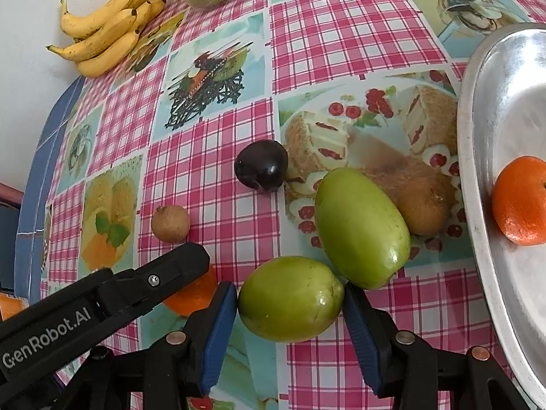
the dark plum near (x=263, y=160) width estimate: 1.1 inches
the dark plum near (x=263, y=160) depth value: 5.3 inches
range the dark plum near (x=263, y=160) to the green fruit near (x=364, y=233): 2.6 inches
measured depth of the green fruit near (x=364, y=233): 3.9 inches
